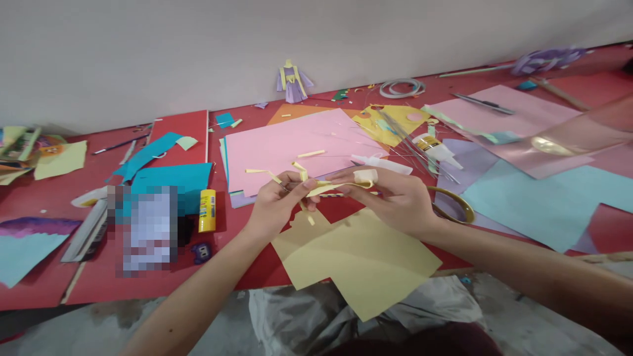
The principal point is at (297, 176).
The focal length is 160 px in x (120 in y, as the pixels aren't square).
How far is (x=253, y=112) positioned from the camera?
43.3 cm

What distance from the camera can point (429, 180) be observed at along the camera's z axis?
26.8 centimetres

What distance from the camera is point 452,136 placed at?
0.310 metres

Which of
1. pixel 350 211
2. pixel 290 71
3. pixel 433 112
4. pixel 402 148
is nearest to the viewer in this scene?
pixel 350 211

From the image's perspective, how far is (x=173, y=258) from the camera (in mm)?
248

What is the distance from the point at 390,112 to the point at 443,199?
274 millimetres

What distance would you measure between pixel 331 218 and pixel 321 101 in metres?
0.398

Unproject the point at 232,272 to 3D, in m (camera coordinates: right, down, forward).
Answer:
(-0.079, 0.156, 0.190)

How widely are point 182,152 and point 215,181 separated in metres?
0.143

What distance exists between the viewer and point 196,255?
0.252 metres

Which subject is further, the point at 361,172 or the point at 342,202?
the point at 342,202

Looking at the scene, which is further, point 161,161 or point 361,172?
point 161,161

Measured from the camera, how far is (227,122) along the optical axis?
42.0cm

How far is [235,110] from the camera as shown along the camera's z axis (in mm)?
453

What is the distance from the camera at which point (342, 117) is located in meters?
0.372

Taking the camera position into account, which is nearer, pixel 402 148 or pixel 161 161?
pixel 402 148

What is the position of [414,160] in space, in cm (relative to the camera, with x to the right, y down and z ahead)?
(22.0, -4.1, 29.2)

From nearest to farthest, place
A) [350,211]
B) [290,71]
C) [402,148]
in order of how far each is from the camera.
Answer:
[350,211], [402,148], [290,71]

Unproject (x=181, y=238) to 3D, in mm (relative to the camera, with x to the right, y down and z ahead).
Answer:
(-187, 134, 251)

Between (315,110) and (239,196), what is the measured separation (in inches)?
13.26

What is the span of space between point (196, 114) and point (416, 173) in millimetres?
578

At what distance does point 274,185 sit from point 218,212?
16.8 cm

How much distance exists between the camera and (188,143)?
380mm
